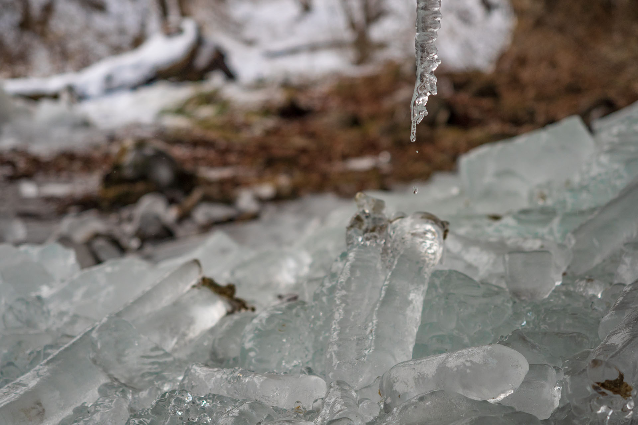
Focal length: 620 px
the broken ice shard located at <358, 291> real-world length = 18.0 cm.
